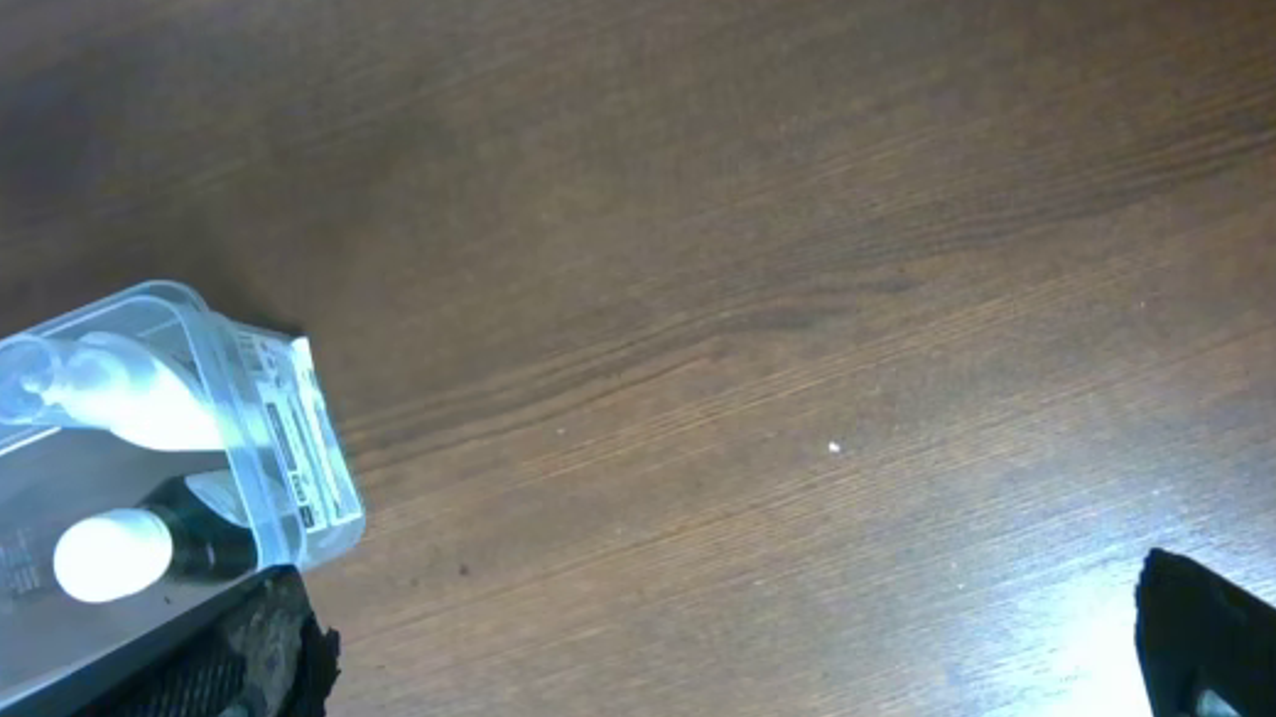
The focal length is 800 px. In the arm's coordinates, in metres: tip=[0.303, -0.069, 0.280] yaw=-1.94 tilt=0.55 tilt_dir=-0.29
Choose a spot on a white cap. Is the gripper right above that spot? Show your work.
White cap: at (114, 546)
Going straight down, the gripper lands at: (722, 466)
Error right in the image ≈ -0.218 m
Error up in the image ≈ -0.025 m
Image right, in the arm's axes = (cos(yaw), sin(yaw)) = (cos(-1.94), sin(-1.94)) = (-0.361, -0.933)
Image up, in the arm's axes = (-sin(yaw), cos(yaw)) = (0.933, -0.361)
Move = error right × image right + error up × image up = -0.218 × (-0.361, -0.933) + (-0.025) × (0.933, -0.361) = (0.055, 0.212) m
Target = tip + move = (0.303, -0.069) + (0.055, 0.212) = (0.358, 0.143) m
Distance to move = √(0.055² + 0.212²) = 0.219 m
Lined up (within 0.02 m)? 0.219 ≥ 0.02, so no
